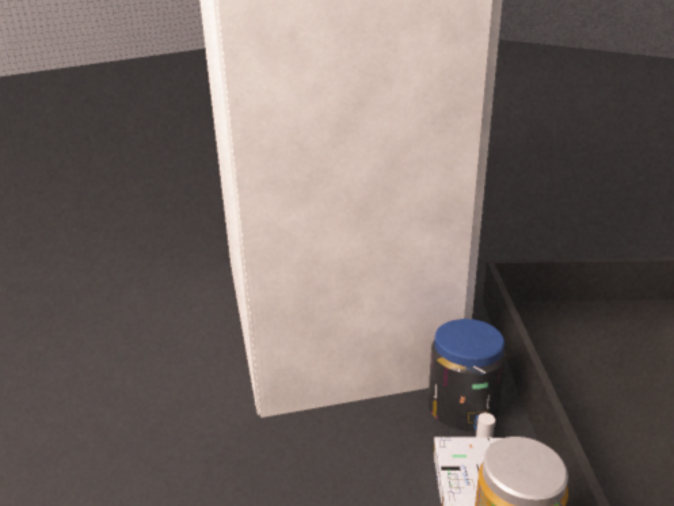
Hey, which is nearer the camera, the jar at 465,372 or the spot at 247,371?
=> jar at 465,372
What is the distance between the camera and the spot at 488,495, in centimeters? Just the number.
=> 49.0
Is the separation between the spot at 494,262 and the camera under 150 cm?
=> yes
distance from camera to the spot at 350,227, in centimeters? Just the number.
=> 66.8
